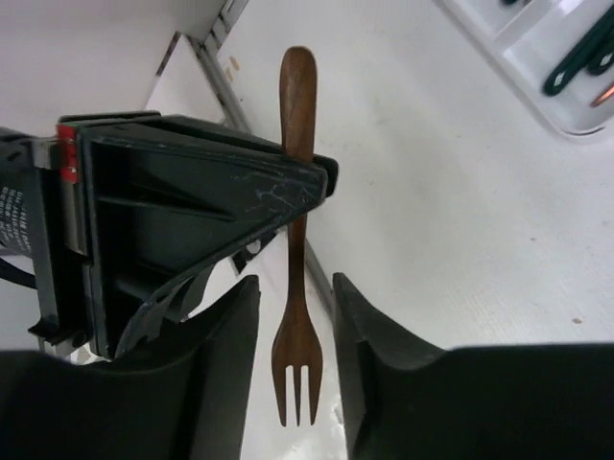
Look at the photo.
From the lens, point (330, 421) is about 47.1 cm away.
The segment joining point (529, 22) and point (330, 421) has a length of 46.2 cm.
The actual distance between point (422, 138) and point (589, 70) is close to 13.6 cm.
